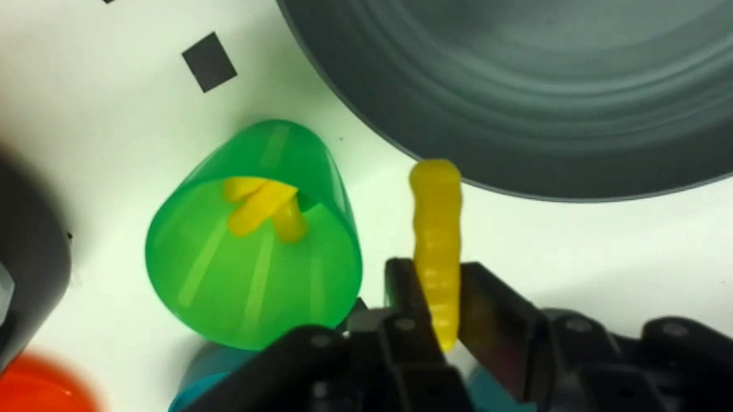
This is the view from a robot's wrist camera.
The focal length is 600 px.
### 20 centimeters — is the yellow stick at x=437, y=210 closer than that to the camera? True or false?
True.

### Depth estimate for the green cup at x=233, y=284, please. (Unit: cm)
25

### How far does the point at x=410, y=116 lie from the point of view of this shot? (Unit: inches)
10

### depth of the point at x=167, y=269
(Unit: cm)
22

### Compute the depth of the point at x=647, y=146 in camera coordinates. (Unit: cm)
25

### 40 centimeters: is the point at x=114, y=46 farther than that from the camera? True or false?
False.

